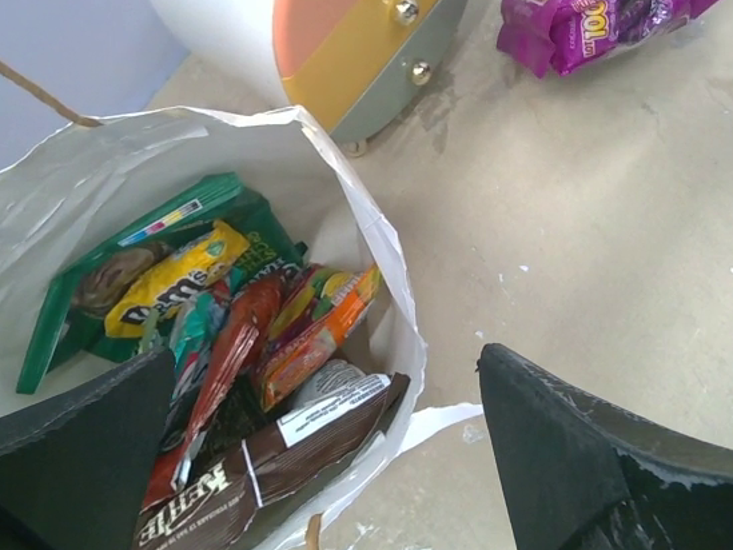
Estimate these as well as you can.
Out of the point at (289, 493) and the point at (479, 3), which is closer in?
the point at (289, 493)
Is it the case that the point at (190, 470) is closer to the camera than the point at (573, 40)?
yep
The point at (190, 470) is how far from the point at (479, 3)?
~52.3 centimetres
